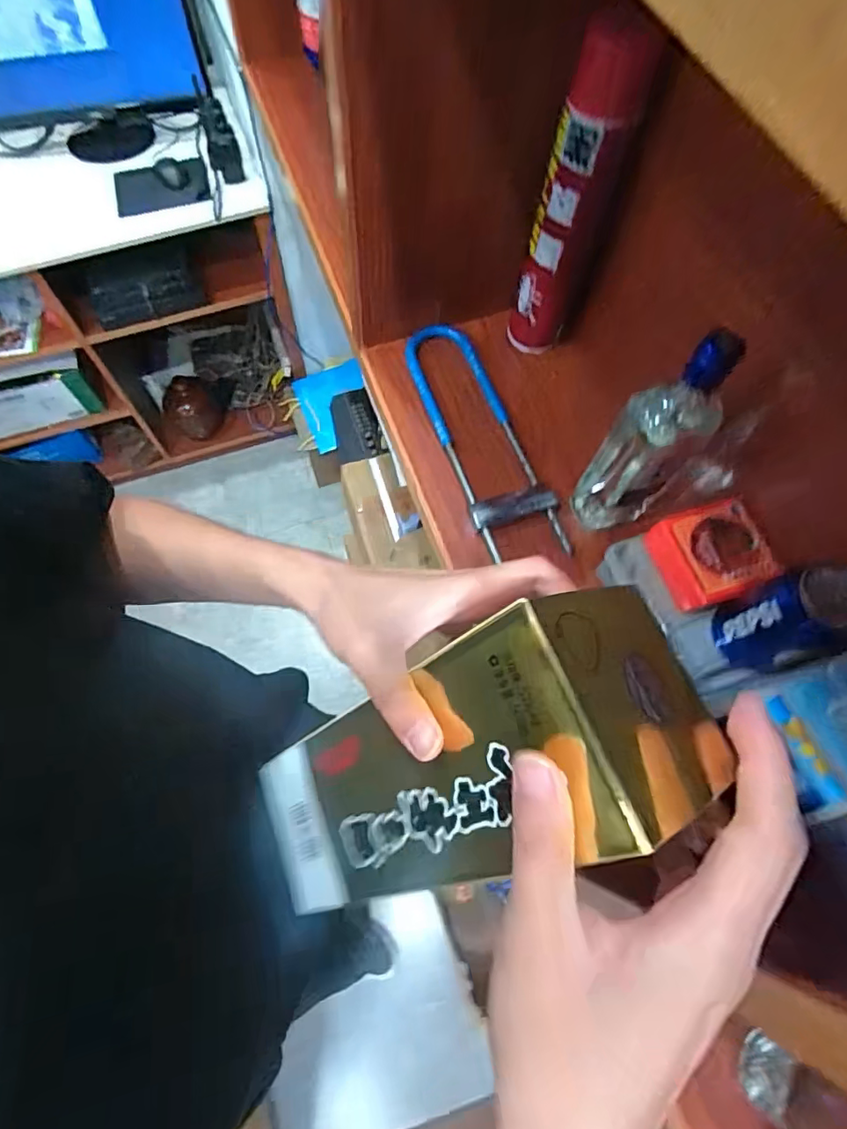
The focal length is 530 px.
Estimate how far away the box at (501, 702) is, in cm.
26.5
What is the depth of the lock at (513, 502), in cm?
62.9
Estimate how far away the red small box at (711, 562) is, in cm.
47.5
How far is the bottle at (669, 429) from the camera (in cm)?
48.3
